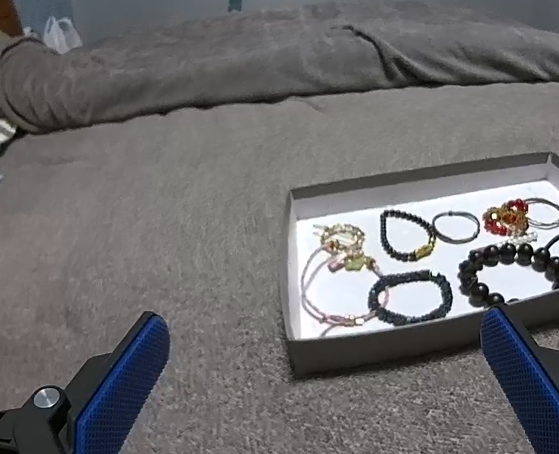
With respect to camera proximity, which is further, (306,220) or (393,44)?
(393,44)

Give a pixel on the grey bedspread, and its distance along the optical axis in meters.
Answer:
(200,229), 0.401 meters

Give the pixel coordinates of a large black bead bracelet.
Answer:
(511, 267)

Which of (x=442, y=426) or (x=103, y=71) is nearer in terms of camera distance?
(x=442, y=426)

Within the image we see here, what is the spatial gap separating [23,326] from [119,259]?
0.124m

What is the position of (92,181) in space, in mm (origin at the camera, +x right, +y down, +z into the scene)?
(-291, -65, 554)

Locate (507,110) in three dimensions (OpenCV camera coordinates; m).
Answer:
(0.381, -0.195, 0.557)

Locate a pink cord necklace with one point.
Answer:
[333, 274]

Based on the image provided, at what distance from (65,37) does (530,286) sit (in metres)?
2.236

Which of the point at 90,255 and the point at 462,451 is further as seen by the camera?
the point at 90,255

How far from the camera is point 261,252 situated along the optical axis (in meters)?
0.356

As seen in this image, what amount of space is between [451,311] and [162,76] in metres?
0.755

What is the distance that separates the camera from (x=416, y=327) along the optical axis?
0.694 ft

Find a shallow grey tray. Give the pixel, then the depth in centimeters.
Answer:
[390, 350], 22.4 centimeters

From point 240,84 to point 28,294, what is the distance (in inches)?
22.61

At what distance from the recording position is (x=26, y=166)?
0.680 m

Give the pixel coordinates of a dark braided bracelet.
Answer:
(412, 299)

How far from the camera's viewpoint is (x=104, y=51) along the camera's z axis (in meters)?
1.069

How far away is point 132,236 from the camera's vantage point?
409 millimetres

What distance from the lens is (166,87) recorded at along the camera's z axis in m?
0.777

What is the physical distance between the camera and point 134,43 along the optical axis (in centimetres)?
108.8

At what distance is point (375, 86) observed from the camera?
72.4cm

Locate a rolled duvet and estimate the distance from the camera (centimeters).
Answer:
(295, 52), 75.1 centimeters
